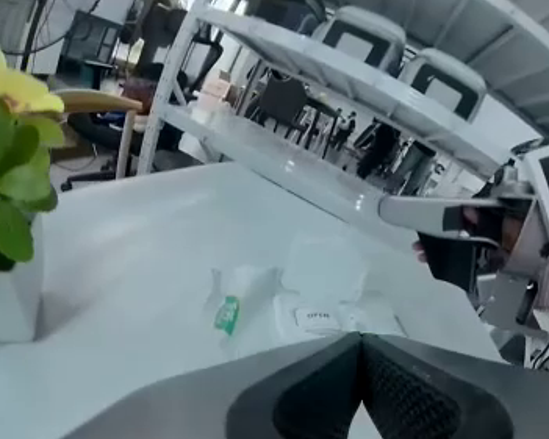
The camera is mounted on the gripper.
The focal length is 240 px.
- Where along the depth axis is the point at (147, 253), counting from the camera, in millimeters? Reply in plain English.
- Measured from the camera, the point at (147, 253) is 248 mm away.
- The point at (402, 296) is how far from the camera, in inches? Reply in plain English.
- Along the camera's viewing axis, the point at (402, 296) is 13.1 in out.
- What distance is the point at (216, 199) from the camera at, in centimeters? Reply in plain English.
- The point at (216, 199) lies at roughly 40.4 cm from the camera.
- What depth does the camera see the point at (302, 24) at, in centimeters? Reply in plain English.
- The camera is separated from the point at (302, 24) by 72.0 cm.
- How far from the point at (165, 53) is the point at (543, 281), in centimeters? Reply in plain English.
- The point at (165, 53) lies at a distance from the point at (543, 281) of about 508.6 cm.
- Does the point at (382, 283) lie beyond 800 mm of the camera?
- No
